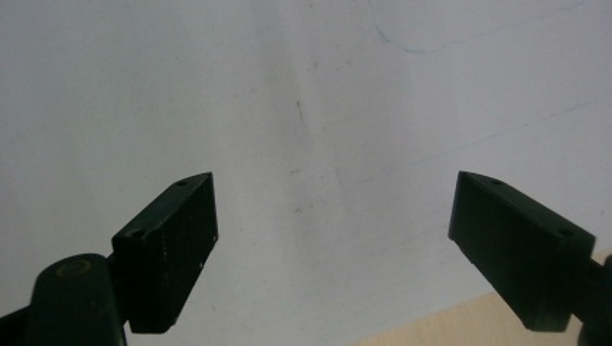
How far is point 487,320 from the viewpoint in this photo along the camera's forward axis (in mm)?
256

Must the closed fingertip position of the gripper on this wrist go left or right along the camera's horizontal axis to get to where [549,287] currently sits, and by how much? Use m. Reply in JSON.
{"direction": "right", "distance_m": 0.044}

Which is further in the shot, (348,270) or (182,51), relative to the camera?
(348,270)

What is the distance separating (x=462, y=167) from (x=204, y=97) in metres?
0.19

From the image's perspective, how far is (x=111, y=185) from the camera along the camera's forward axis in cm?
19.7

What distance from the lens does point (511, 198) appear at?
0.259 feet

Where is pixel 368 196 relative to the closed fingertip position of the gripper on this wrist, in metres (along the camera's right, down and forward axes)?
(0.036, 0.010, 0.109)

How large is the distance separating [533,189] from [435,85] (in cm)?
11.5

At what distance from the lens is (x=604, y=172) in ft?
0.80

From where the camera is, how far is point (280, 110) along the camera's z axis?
0.668 feet

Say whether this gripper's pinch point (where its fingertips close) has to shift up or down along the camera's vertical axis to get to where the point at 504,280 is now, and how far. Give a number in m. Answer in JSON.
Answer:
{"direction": "down", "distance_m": 0.021}

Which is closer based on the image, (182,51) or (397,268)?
(182,51)

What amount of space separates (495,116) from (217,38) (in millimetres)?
199

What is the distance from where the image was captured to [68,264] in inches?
2.49

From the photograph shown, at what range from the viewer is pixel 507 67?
0.722 ft

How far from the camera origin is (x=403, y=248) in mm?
232

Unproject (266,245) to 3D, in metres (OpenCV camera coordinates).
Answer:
(-0.027, 0.051, 0.217)

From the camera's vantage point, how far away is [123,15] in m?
0.18

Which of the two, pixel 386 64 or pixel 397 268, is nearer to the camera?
pixel 386 64

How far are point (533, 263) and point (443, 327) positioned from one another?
0.717ft

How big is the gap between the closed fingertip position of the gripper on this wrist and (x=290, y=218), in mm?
108

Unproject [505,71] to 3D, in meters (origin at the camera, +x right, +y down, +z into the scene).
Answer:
(0.142, -0.072, 0.220)

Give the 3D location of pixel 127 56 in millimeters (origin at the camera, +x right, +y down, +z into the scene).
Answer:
(-106, -69, 187)

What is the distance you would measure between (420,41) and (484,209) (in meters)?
0.16

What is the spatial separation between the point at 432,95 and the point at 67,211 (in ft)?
0.82
